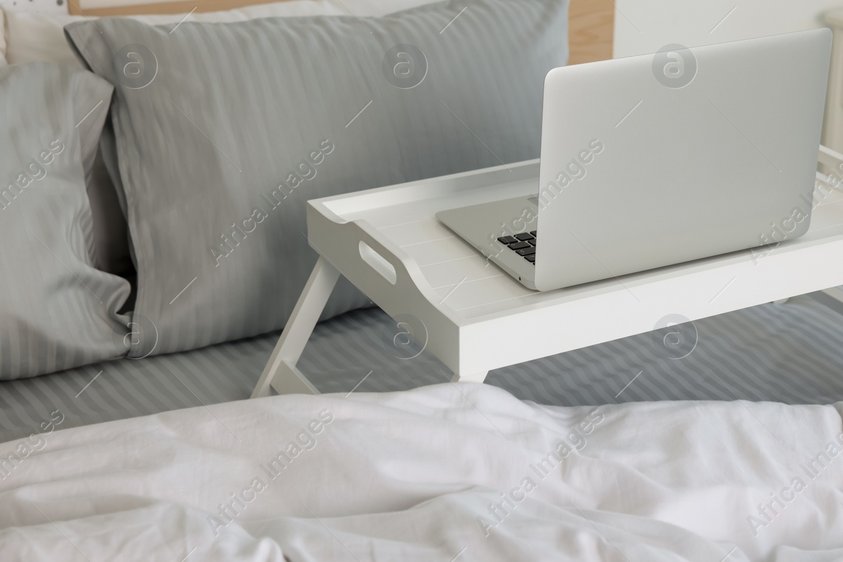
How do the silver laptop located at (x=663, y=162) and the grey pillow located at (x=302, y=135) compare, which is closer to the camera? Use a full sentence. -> In the comparison between the silver laptop located at (x=663, y=162) and the grey pillow located at (x=302, y=135), the closer to the camera is the silver laptop.
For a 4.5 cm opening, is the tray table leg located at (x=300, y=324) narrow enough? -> Yes
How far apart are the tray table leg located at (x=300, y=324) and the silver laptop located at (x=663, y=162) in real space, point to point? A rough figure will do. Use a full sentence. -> The distance from the tray table leg located at (x=300, y=324) to the silver laptop located at (x=663, y=162) is 46 cm.
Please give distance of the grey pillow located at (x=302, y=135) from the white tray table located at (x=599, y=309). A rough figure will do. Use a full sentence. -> Measured point to point, the grey pillow located at (x=302, y=135) and the white tray table located at (x=599, y=309) are 48 cm apart.
